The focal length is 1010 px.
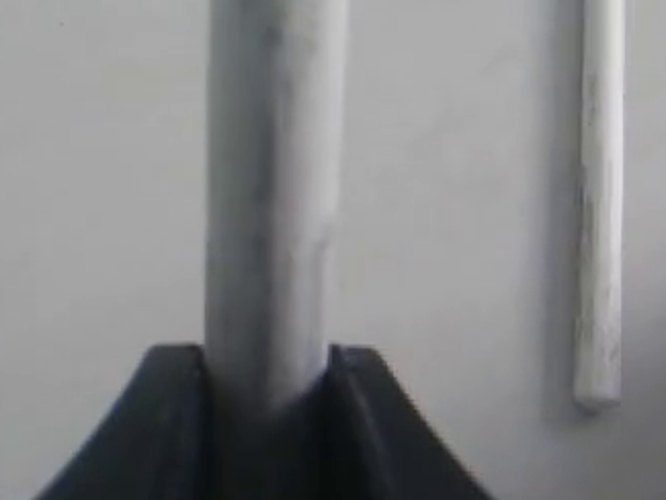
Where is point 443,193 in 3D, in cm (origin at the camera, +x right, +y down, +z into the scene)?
(4.1, -2.1, 37.4)

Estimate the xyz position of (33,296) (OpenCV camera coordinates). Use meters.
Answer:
(-0.107, 0.017, 0.357)

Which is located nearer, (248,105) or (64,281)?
(248,105)

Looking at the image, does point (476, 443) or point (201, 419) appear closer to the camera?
point (201, 419)

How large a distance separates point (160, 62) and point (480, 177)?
129mm

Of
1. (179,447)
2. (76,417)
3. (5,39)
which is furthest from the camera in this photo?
(5,39)

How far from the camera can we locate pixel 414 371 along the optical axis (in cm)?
35.7

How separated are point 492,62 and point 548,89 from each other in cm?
2.3

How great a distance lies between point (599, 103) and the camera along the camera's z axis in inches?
15.15

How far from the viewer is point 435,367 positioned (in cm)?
35.8

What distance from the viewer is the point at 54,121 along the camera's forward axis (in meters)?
0.373

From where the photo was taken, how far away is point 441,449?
95mm

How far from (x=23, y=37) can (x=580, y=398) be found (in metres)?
0.244

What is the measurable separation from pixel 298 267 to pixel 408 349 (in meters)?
0.263

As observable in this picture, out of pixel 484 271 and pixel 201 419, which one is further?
pixel 484 271

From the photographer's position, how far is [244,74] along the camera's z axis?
0.092 m

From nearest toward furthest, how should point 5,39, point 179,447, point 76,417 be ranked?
point 179,447 → point 76,417 → point 5,39

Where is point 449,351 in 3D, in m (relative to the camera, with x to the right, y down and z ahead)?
(0.040, 0.035, 0.359)

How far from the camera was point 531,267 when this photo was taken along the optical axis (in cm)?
36.9

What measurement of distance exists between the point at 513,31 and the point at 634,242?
0.092 meters

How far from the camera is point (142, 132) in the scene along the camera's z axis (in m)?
0.374

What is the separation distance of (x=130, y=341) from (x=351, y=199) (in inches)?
3.72

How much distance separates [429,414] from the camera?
0.353 m
